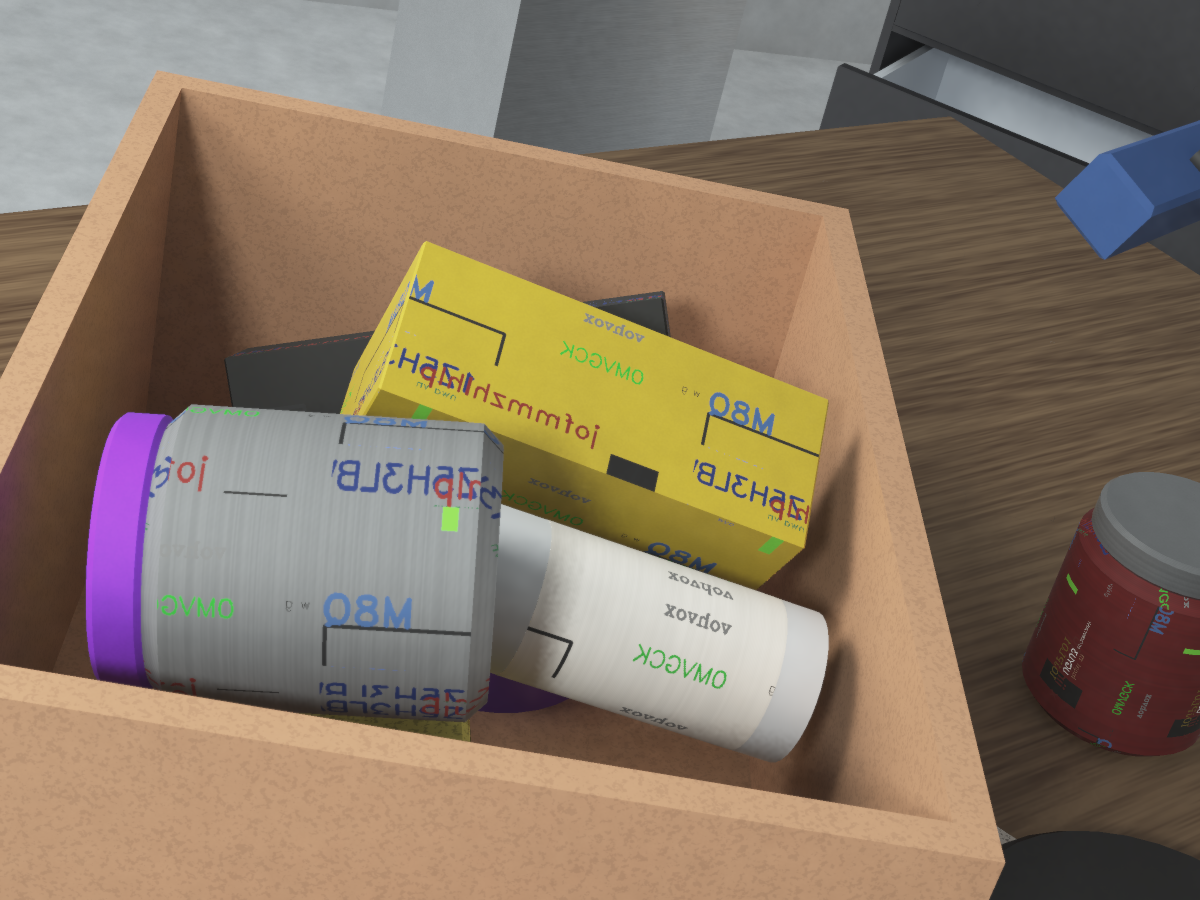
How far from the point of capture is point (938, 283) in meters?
1.230

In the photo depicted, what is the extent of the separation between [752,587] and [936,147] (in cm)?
78.4

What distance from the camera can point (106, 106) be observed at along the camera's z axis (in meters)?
2.763

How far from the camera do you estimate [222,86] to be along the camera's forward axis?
83.1 cm

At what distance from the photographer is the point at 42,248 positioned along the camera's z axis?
1.030 m

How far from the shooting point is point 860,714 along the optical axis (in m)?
0.647

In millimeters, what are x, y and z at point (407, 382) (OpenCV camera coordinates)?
(-63, -22, 649)

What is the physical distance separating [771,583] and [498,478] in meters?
0.288

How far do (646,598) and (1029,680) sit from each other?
30.6 centimetres

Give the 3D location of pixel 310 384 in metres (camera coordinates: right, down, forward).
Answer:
(-0.113, -0.026, 0.776)

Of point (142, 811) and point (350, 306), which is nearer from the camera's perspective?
point (142, 811)

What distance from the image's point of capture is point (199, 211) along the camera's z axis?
85.1 centimetres

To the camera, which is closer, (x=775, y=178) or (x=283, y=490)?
(x=283, y=490)

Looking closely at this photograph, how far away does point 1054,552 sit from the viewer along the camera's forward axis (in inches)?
39.11

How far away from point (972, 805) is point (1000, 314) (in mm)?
707

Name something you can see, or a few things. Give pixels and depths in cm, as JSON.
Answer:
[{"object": "box", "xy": [601, 417], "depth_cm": 67.0}]

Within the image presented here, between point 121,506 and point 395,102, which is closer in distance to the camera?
point 121,506

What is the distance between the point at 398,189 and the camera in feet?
2.773
